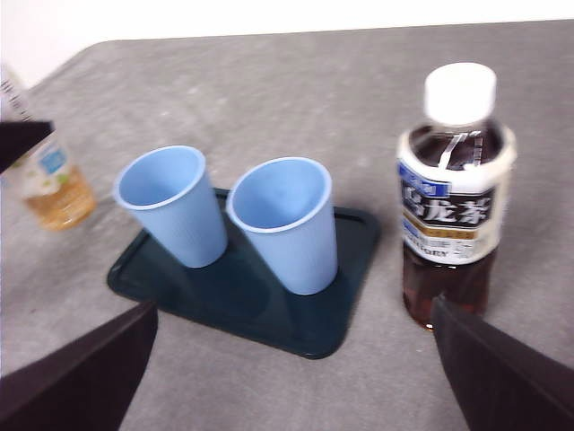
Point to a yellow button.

Yellow button not visible

